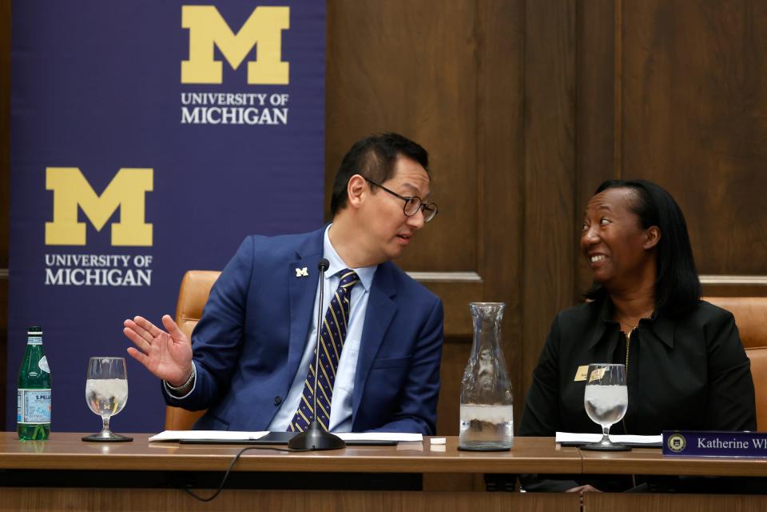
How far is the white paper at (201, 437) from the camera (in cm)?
838.5
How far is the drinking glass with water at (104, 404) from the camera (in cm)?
841.6
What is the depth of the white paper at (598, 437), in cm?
841.6
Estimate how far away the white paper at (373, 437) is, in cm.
842.4
